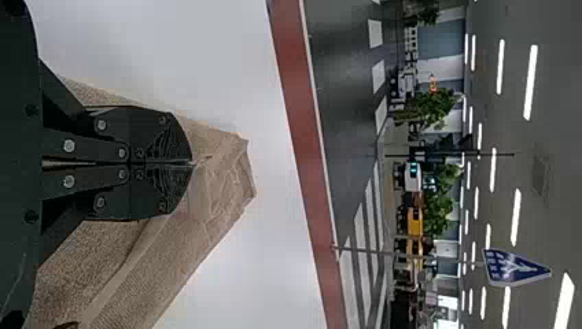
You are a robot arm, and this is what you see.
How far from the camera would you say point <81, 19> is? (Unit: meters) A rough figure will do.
0.2
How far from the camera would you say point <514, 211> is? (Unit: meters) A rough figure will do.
5.8
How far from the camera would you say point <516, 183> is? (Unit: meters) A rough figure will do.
5.8
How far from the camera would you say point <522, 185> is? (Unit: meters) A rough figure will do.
5.5
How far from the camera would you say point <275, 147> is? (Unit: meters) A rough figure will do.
0.5
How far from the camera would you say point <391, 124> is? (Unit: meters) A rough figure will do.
8.2
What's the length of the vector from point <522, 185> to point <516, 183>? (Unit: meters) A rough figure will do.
0.4
